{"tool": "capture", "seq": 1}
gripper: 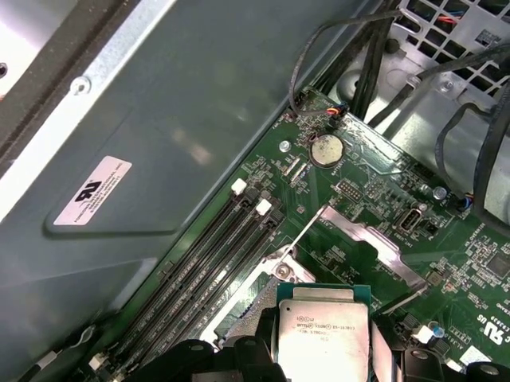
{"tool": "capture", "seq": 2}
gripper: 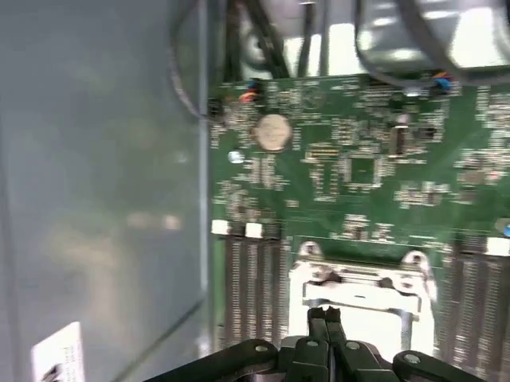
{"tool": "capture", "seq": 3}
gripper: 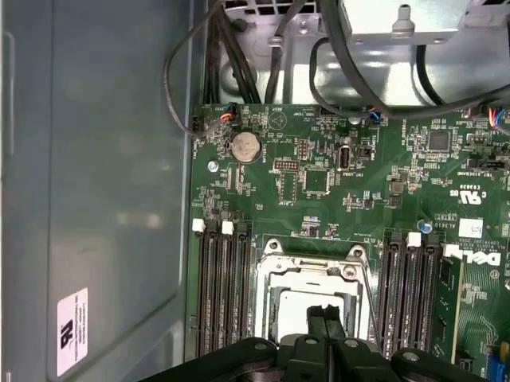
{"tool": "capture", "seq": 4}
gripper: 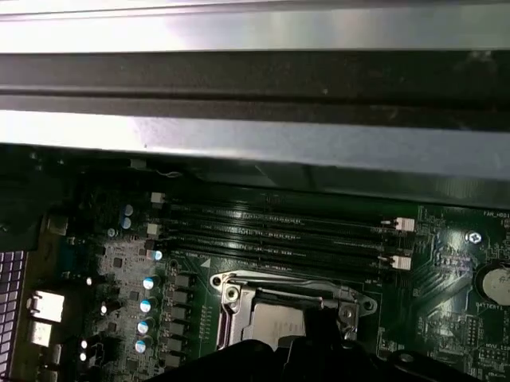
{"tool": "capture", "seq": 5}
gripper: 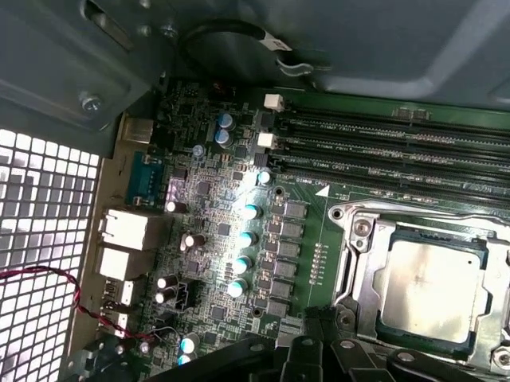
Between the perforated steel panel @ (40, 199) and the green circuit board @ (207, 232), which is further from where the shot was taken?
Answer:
The green circuit board
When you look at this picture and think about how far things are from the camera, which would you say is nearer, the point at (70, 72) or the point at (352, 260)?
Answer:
The point at (70, 72)
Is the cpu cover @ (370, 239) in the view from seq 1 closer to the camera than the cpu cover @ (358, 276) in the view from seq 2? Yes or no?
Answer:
Yes
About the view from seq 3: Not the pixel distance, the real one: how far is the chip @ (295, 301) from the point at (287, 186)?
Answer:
0.076 m
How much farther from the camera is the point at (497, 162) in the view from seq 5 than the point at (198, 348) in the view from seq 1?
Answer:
0.037 m
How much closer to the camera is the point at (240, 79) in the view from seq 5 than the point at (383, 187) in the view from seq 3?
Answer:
0.028 m
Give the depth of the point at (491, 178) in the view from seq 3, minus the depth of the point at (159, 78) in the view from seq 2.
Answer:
0.044 m
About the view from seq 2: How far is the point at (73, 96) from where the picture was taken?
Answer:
0.101 m
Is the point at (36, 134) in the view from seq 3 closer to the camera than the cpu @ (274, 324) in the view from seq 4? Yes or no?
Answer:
Yes
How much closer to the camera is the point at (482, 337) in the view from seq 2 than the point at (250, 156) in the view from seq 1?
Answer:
0.059 m
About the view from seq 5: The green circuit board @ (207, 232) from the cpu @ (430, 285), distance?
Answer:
0.115 m
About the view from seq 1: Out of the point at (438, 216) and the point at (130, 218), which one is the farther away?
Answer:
The point at (438, 216)
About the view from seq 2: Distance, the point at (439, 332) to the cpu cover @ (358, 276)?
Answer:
0.049 m
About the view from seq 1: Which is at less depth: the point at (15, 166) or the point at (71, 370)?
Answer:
The point at (15, 166)
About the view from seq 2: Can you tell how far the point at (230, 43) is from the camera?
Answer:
0.194 m
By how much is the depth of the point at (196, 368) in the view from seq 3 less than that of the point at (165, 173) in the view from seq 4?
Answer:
0.100 m
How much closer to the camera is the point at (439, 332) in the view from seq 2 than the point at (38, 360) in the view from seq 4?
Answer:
0.049 m
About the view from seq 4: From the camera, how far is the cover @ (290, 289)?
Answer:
0.192 m
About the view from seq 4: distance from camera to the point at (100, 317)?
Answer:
0.222 m
